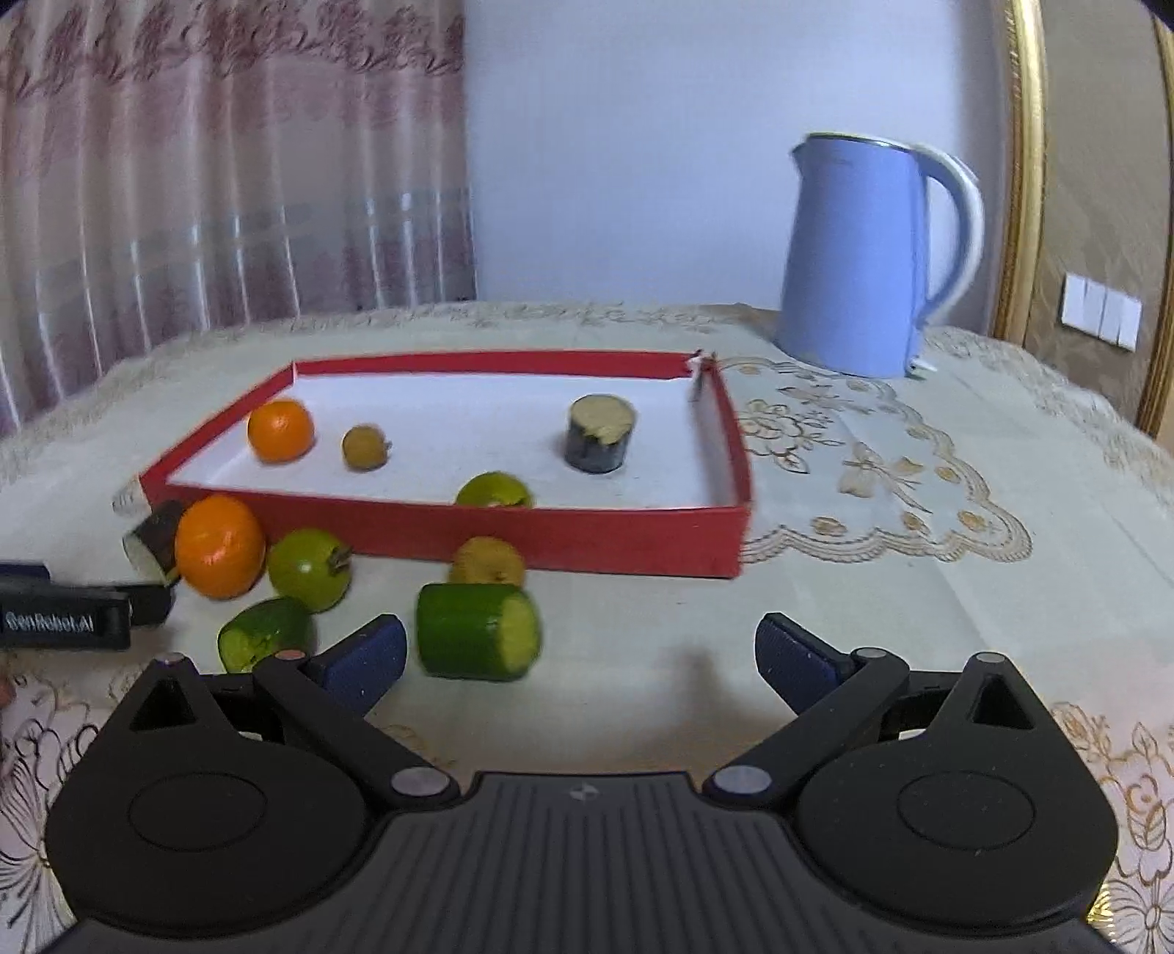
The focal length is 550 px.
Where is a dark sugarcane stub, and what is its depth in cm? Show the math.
Location: (600, 433)
Endpoints: (593, 473), (605, 394)
Span in the image = √((605 - 593)² + (473 - 394)²) = 80 px
Physical span ≈ 4.3 cm
Depth = focal length × physical span / span in the image = 550 × 4.3 / 80 = 29.6 cm
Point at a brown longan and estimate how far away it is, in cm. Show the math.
Location: (365, 446)
Endpoints: (365, 424), (365, 472)
Span in the image = 472 - 424 = 48 px
Physical span ≈ 2.6 cm
Depth = focal length × physical span / span in the image = 550 × 2.6 / 48 = 29.8 cm
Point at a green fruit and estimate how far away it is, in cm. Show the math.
Location: (494, 490)
Endpoints: (461, 489), (528, 490)
Span in the image = √((528 - 461)² + (490 - 489)²) = 67 px
Physical span ≈ 2.9 cm
Depth = focal length × physical span / span in the image = 550 × 2.9 / 67 = 23.8 cm
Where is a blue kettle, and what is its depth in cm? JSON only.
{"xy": [874, 257], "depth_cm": 40.8}
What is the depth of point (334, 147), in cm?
90.9
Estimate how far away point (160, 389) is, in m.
0.46
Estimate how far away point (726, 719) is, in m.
0.16
